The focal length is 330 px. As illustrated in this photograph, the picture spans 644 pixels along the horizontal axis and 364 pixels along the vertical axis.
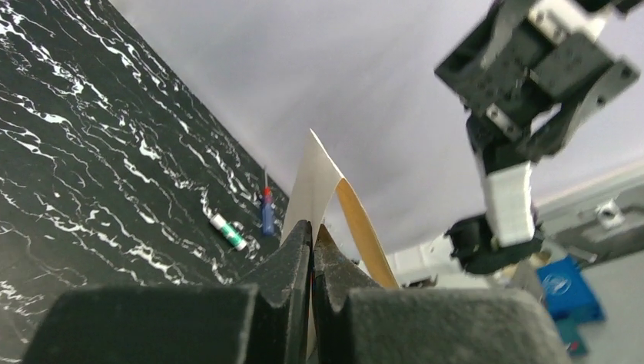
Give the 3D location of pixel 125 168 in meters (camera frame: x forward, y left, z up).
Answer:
(0.522, 0.314, 0.021)

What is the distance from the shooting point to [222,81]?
2.562ft

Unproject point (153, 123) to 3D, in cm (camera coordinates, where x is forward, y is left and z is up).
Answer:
(61.6, 31.6, 11.0)

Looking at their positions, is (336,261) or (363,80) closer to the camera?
(336,261)

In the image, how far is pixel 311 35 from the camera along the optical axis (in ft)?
2.32

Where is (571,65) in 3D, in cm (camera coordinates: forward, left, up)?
(28.1, -21.0, 9.8)

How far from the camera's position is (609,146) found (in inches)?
29.80

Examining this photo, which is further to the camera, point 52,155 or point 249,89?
point 249,89

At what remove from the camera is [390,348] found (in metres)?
0.03

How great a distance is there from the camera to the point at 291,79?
0.76m

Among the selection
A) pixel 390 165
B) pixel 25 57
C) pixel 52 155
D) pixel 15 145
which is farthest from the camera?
pixel 390 165

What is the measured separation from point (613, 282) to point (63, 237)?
10.772 ft

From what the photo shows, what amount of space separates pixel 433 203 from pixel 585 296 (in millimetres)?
2074

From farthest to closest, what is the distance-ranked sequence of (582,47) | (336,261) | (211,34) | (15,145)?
(211,34), (15,145), (582,47), (336,261)

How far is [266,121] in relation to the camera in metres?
0.83

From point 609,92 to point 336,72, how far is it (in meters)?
0.55

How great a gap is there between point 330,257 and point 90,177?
1.630ft

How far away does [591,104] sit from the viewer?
10.16 inches

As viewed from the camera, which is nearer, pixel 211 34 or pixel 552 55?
pixel 552 55

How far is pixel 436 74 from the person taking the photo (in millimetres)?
296

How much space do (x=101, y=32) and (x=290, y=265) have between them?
732mm

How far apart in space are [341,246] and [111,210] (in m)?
0.68

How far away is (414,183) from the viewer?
88.5cm
